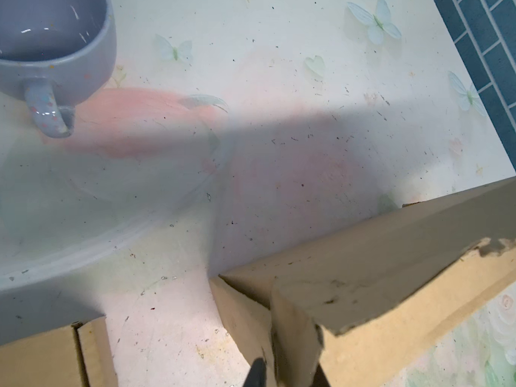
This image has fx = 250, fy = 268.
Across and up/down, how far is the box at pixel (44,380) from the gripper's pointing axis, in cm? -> left by 15.0cm; down by 6.8cm
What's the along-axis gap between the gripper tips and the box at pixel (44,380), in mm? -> 42mm
